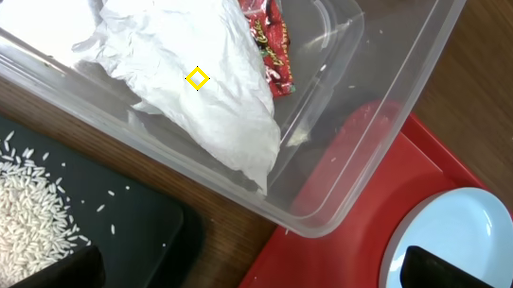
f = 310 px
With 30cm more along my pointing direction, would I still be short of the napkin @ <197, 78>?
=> no
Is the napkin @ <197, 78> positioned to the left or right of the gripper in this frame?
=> left
